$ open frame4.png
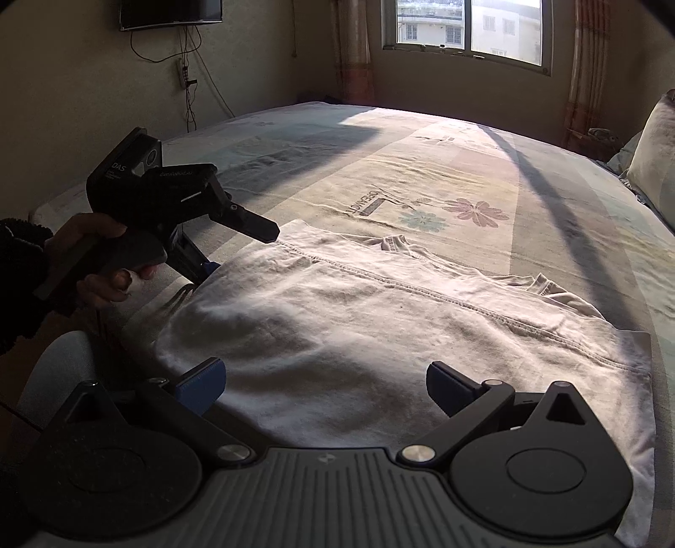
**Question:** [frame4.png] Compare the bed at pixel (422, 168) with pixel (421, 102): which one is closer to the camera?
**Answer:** bed at pixel (422, 168)

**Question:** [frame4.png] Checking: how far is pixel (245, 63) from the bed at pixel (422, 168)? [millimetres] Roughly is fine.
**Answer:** 1984

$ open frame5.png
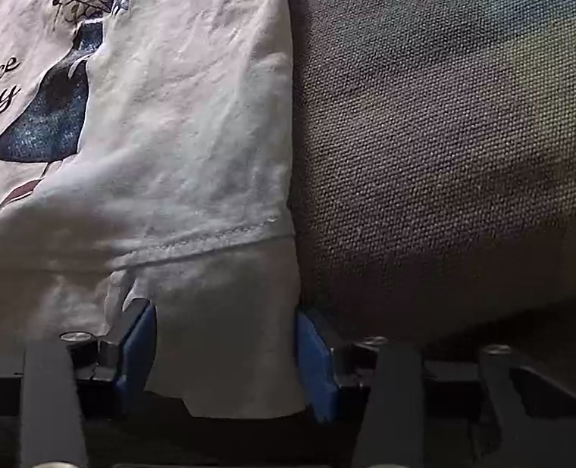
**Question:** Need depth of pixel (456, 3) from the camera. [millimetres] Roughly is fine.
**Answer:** 170

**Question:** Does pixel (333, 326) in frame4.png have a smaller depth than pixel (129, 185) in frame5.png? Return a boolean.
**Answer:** False

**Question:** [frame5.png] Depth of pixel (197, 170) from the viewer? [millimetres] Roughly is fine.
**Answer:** 181

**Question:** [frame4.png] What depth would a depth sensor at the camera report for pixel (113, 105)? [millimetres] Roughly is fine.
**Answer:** 1165

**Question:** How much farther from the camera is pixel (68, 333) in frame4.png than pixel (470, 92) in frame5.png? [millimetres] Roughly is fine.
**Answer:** 141

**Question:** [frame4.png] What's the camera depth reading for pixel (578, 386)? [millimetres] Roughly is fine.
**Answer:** 193

